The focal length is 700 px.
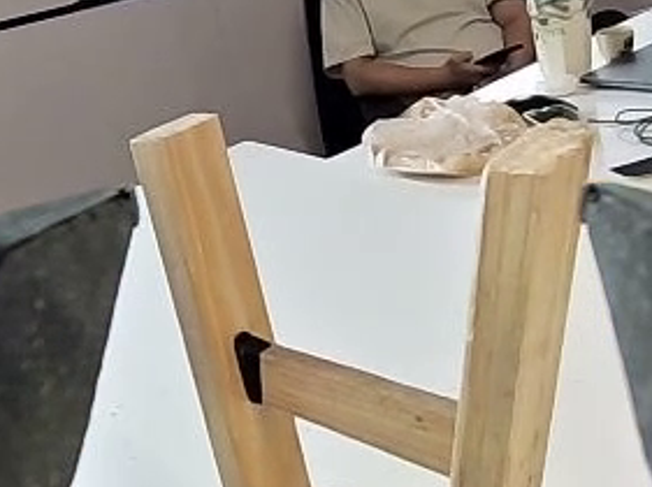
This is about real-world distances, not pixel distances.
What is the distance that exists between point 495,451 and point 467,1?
55.61 inches

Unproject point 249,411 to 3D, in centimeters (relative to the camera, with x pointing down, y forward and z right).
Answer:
(6.1, 27.2, -2.8)

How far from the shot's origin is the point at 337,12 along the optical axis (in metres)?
1.49

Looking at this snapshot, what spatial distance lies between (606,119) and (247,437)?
615 millimetres

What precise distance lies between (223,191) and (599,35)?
0.83m

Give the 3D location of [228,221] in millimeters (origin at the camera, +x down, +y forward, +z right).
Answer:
(-8, 250, -34)

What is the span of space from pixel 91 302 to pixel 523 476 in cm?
13.8

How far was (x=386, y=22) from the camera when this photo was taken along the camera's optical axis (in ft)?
4.79

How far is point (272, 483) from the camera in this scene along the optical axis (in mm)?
291

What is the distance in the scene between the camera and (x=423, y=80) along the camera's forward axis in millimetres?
1398

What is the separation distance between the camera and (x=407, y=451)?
0.21 meters

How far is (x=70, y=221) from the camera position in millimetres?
89

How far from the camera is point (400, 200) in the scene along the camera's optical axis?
2.311 ft

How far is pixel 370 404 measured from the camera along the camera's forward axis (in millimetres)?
219

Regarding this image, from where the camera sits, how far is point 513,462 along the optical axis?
0.19 metres

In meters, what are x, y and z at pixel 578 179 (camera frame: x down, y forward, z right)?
(-0.015, 0.159, 0.059)
